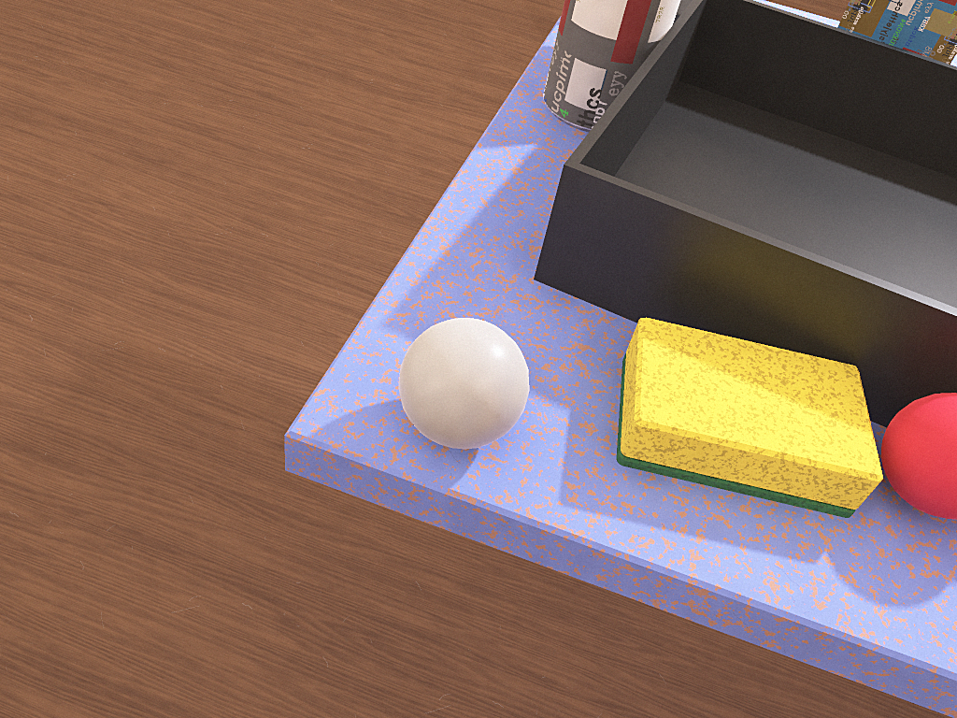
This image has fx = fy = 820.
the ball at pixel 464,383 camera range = 33 cm
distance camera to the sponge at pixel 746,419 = 36 cm
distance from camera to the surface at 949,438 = 35 cm
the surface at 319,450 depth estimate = 36 cm
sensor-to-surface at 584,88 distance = 56 cm
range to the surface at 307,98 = 206 cm
